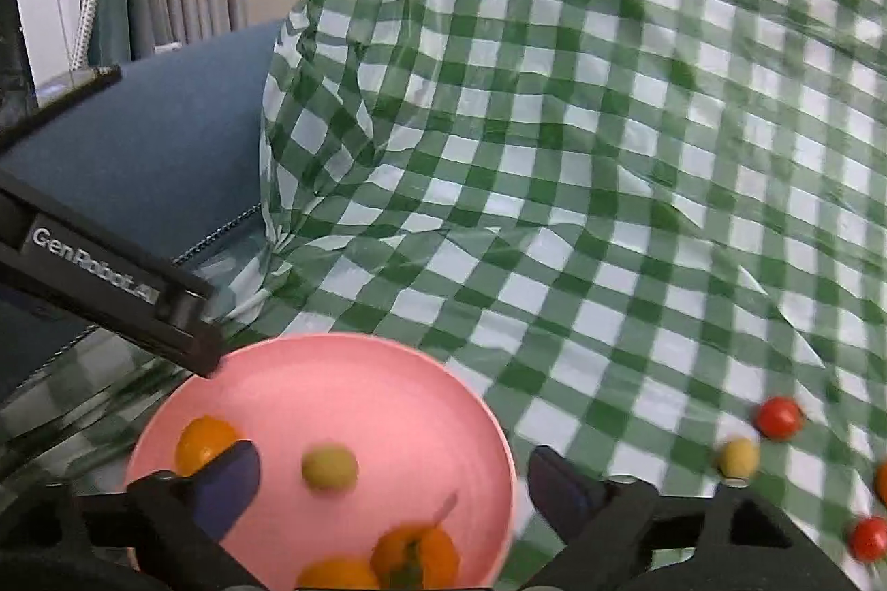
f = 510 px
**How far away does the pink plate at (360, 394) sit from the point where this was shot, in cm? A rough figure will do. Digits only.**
29

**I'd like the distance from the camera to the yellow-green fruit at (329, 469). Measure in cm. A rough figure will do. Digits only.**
25

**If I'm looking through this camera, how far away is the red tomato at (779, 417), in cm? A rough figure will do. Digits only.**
26

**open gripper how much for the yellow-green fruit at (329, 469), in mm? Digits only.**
30

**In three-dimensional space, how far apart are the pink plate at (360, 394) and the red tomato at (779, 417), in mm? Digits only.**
274

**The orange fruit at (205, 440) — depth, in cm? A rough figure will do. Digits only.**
24

